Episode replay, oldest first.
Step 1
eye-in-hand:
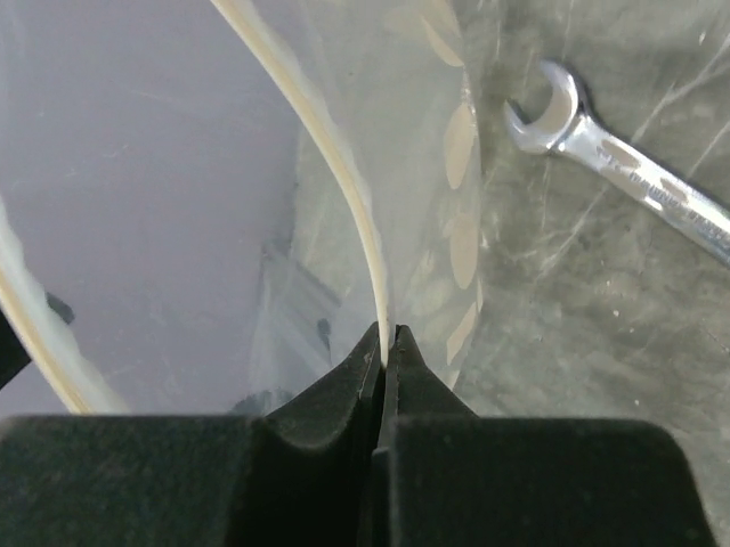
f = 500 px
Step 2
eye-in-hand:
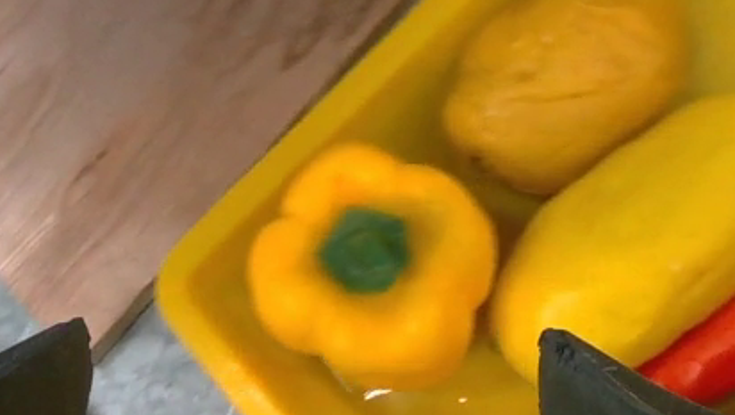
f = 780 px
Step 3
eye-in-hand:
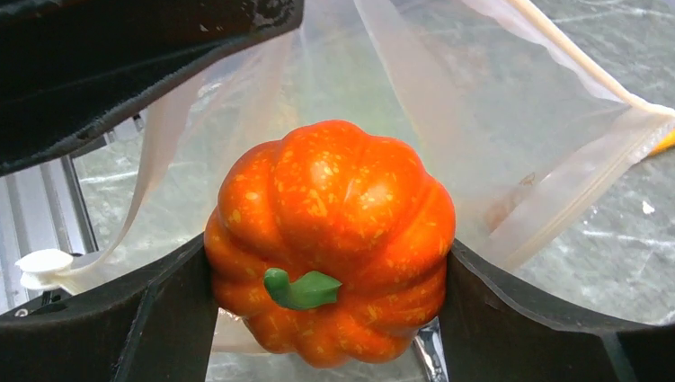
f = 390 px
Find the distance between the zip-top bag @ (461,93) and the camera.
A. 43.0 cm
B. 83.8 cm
A. 43.0 cm
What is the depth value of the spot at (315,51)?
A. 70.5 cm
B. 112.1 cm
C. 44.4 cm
C. 44.4 cm
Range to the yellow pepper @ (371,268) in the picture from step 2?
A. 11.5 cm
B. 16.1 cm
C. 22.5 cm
C. 22.5 cm
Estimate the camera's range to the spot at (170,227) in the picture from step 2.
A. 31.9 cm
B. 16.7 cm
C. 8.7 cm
A. 31.9 cm
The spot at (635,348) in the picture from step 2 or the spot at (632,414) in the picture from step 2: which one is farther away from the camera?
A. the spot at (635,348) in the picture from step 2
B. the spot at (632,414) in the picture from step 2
A. the spot at (635,348) in the picture from step 2
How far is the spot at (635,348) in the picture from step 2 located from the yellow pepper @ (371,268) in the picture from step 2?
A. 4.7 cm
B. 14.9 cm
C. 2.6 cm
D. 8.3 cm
D. 8.3 cm
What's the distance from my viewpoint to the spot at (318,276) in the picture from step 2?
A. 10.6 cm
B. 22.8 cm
B. 22.8 cm
